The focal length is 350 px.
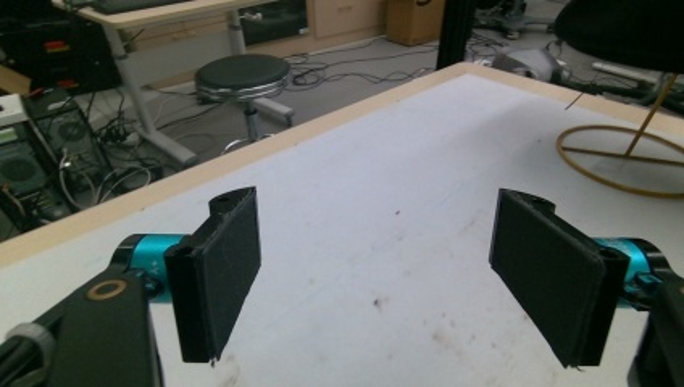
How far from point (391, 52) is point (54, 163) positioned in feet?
7.748

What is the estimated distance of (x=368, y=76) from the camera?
2403mm

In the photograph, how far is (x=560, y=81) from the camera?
71.76 inches

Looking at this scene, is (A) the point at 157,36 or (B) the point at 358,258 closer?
(B) the point at 358,258

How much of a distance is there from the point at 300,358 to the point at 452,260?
6.07 inches

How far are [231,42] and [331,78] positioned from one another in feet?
2.520

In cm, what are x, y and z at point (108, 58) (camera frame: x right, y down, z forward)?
(-148.6, -85.6, 220.9)

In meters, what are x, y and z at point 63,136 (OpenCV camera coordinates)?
(-1.032, -0.211, 1.284)

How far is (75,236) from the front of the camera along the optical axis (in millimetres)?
358

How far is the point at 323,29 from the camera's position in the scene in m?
2.815

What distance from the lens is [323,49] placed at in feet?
9.486

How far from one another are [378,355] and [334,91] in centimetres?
211.3

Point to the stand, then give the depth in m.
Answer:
(613, 153), 0.439 m

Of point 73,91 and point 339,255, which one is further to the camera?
point 73,91

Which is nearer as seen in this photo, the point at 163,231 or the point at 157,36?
the point at 163,231

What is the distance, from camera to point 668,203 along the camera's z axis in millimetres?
366

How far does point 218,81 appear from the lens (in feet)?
3.537

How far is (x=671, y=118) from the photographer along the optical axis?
1.768ft
